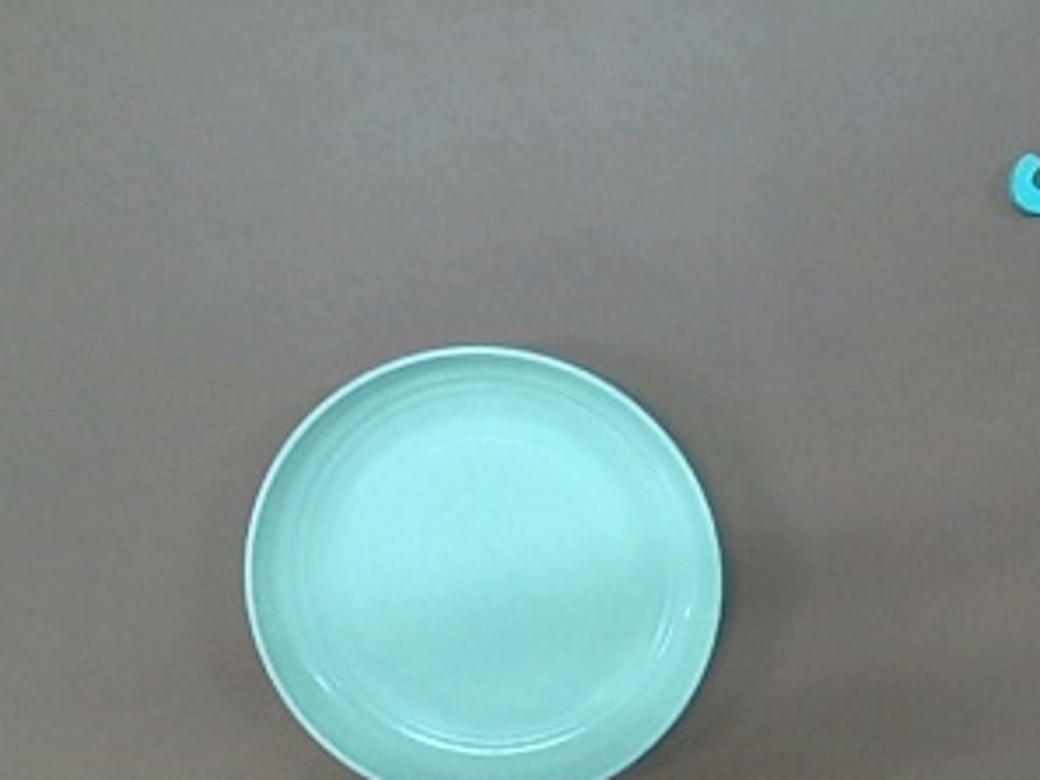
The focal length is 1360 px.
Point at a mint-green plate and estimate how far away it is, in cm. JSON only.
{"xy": [484, 550], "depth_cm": 58.1}
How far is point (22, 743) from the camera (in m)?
0.610
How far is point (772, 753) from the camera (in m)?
0.602
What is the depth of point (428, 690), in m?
0.593
